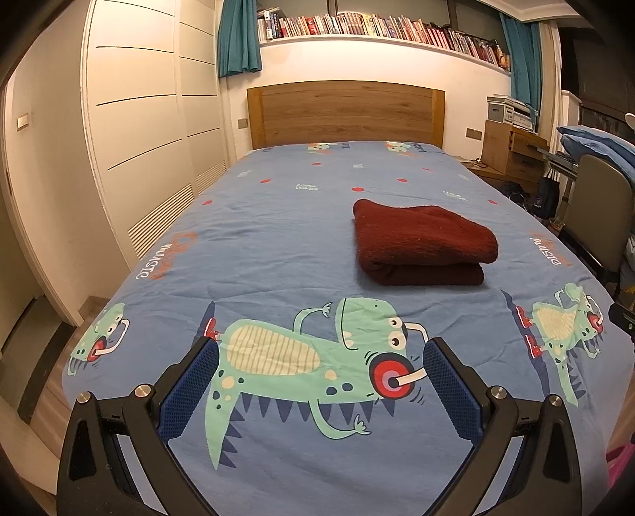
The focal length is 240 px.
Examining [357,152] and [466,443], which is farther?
[357,152]

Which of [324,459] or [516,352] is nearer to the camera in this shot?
[324,459]

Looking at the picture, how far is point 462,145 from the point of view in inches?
64.71

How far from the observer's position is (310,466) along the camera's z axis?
19.9cm

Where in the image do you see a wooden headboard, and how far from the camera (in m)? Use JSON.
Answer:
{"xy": [345, 113], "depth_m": 1.584}

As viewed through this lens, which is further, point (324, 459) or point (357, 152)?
point (357, 152)

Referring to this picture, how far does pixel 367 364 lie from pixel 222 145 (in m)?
1.988

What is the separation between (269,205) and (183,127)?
100.7cm

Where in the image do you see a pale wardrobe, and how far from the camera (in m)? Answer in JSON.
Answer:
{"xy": [139, 131], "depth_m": 0.772}

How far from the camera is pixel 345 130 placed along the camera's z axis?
166.5 centimetres

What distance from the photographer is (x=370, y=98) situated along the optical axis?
58.94 inches

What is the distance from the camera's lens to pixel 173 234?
24.89 inches

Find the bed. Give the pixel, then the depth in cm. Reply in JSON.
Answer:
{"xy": [277, 246], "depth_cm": 52.7}

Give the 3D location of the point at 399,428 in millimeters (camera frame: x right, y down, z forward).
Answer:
(93, 186, 228)

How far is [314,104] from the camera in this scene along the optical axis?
1557mm

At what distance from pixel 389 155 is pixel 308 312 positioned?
1229 millimetres

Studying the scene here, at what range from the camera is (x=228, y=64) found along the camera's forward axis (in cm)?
130.2

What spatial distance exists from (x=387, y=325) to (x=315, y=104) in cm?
178.1

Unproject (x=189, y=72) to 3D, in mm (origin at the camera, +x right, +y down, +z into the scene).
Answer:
(-811, -1225, 1029)

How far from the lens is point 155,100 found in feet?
2.673
